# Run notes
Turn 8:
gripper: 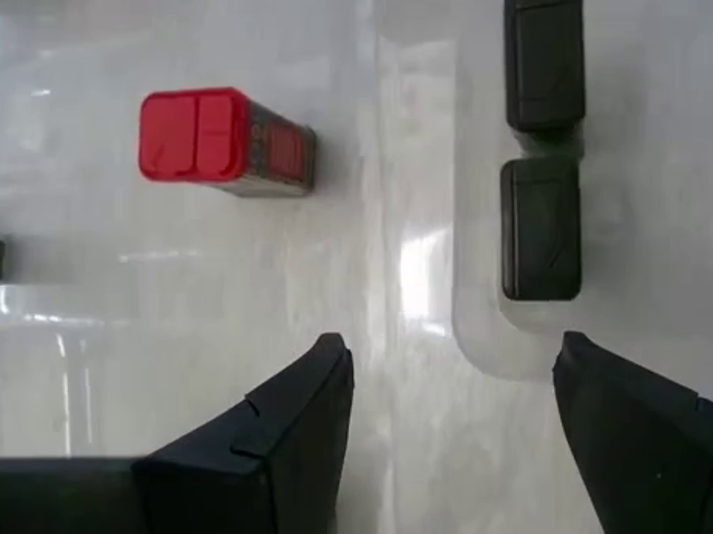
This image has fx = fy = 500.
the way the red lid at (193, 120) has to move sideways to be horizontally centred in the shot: right.
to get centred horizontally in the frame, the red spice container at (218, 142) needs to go right.
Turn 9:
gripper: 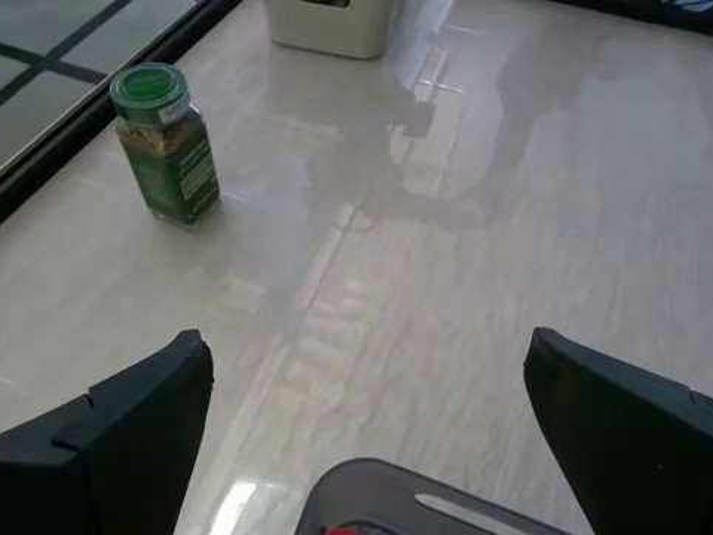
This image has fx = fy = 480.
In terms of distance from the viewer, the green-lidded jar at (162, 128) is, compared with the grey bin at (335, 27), closer.
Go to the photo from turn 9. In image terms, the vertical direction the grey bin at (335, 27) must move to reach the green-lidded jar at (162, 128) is down.
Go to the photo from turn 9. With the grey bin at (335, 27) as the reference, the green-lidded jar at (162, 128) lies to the left in the picture.
